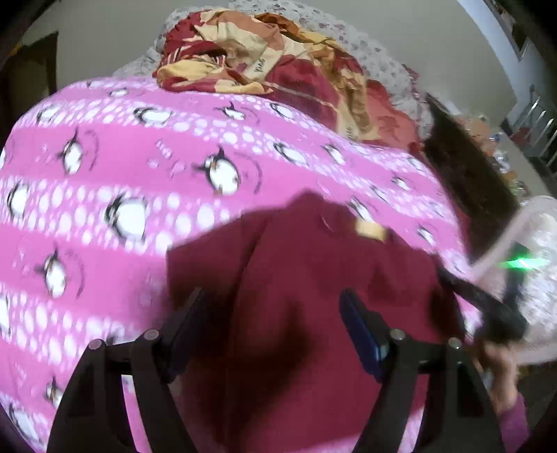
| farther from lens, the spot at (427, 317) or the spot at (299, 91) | spot at (299, 91) |
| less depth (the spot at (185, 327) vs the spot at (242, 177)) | spot at (185, 327) |
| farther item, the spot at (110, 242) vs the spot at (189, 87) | spot at (189, 87) |
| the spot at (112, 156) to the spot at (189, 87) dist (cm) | 20.0 |
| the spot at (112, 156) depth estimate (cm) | 16.9 |
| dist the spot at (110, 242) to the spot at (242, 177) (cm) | 15.9 |
